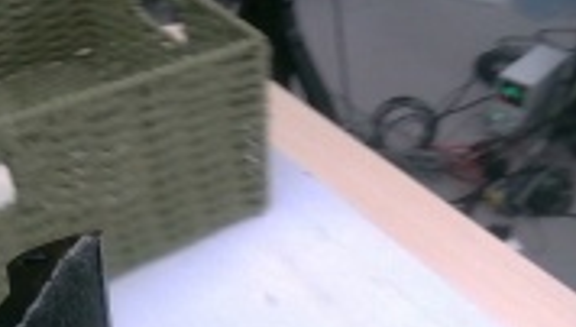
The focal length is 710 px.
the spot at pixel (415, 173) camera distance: 1613 mm.
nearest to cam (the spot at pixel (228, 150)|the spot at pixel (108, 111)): The spot at pixel (108, 111).
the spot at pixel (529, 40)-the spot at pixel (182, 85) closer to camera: The spot at pixel (182, 85).
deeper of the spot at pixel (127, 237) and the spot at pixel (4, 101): The spot at pixel (4, 101).
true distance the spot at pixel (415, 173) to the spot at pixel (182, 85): 1282 mm.
